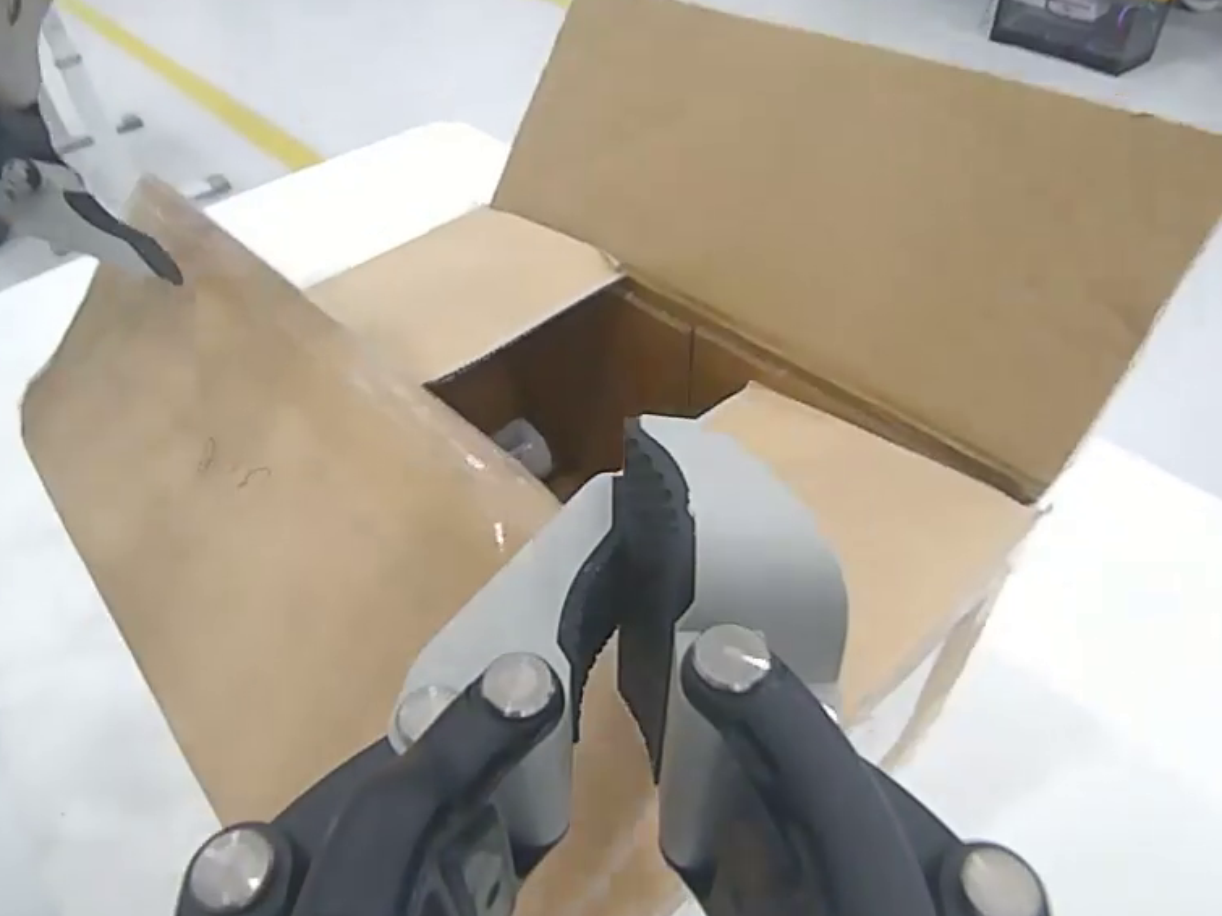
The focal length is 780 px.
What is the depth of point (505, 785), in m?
0.079
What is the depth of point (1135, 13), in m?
2.235
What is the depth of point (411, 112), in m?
2.450
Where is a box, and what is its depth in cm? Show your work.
Location: (902, 275)
Endpoints: (29, 443), (1153, 322)
Size in the image = √((1153 - 29)² + (443 - 322)²) = 1130 px
True size ≈ 39.1 cm
Distance from the camera = focal length × true size / size in the image = 780 × 39.1 / 1130 = 27.0 cm
